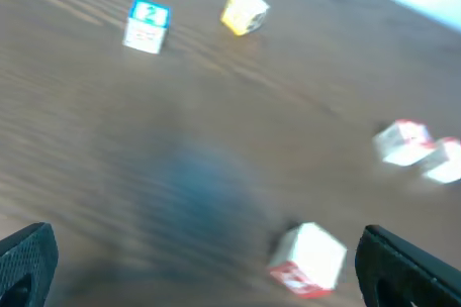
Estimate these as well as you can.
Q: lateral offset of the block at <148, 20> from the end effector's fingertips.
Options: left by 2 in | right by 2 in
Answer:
left by 2 in
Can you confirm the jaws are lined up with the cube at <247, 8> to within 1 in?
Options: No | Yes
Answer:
No
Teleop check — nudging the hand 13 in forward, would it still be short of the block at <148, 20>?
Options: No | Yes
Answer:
No
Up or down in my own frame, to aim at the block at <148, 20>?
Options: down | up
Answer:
up
